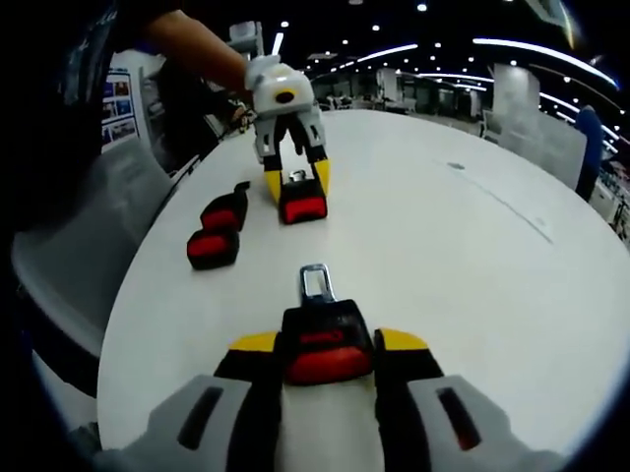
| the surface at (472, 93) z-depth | 128.3 inches |
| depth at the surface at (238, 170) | 16.5 inches |
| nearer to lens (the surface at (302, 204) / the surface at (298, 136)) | the surface at (302, 204) |
